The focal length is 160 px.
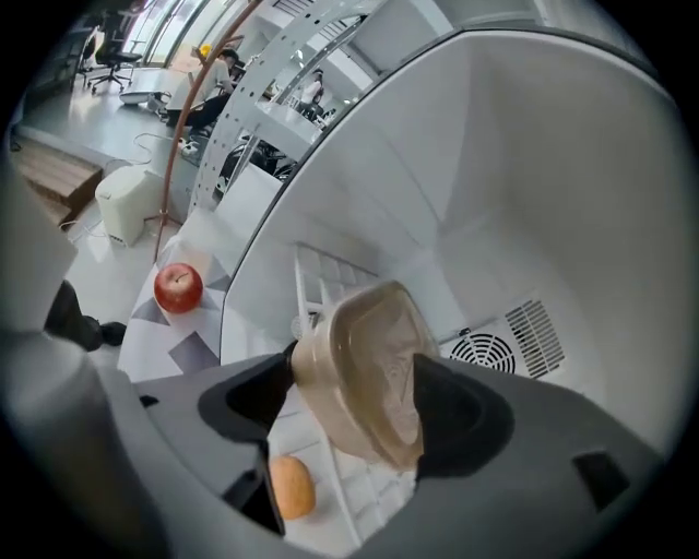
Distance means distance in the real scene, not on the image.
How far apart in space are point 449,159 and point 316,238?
152 mm

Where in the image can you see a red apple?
(178, 286)

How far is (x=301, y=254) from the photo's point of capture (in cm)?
16.9

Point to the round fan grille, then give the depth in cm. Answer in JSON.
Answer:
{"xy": [486, 351], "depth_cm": 15.2}

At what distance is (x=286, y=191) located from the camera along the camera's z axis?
0.415 feet

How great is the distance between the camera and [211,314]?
239mm

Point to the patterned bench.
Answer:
(181, 344)

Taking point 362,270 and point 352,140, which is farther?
point 362,270

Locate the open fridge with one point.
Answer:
(546, 164)

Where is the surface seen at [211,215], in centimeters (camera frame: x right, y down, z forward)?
(-38.7, -17.2, 36.5)

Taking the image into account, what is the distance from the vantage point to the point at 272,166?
3.086 feet

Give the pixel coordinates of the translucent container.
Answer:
[366,326]

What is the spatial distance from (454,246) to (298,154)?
0.356 meters

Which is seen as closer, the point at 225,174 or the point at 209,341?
the point at 209,341

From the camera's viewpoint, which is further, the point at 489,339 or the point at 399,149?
the point at 489,339

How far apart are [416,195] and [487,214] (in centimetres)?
11.3

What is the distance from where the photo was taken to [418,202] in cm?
15.6

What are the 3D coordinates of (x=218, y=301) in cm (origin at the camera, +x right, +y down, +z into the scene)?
(-24.6, 4.7, 26.1)

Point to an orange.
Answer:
[292,488]

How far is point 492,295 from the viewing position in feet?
0.540

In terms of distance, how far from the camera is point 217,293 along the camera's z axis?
269 millimetres

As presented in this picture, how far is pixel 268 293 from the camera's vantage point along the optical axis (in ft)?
0.739

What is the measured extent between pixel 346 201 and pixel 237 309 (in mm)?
247
